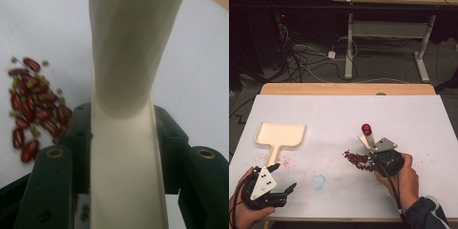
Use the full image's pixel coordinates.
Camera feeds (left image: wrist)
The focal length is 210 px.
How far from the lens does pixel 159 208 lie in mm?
72

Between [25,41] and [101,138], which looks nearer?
[101,138]

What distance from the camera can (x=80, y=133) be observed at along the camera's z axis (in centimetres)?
8.3

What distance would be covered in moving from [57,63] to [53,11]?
0.066 metres

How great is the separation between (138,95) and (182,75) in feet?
0.522

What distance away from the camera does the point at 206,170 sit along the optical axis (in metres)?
0.065

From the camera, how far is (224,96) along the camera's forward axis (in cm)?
23.7

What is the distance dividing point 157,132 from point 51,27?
0.532 feet

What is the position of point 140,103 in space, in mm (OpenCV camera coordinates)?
(11, -5, 93)

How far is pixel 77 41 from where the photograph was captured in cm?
20.0

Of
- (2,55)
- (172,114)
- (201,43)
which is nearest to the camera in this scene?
(2,55)

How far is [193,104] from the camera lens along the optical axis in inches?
8.49

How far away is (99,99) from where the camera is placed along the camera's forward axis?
9.5 centimetres

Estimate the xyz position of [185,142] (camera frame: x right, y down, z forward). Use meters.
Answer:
(0.027, 0.011, 0.081)

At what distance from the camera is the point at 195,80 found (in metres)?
0.233

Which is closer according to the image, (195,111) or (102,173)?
(102,173)

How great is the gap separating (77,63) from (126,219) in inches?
5.87

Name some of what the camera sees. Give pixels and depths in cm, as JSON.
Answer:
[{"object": "brush", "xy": [128, 72], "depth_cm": 7.6}]
